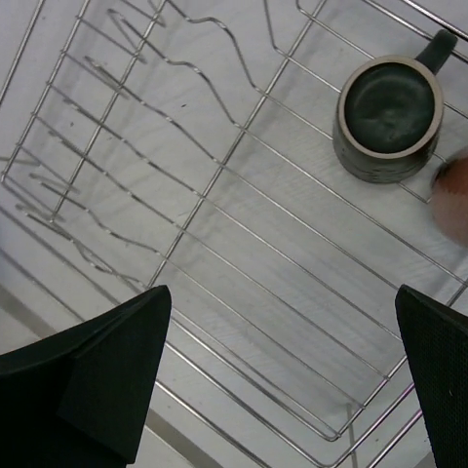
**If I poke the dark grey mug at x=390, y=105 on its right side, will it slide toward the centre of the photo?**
yes

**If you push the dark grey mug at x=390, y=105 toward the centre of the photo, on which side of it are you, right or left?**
right

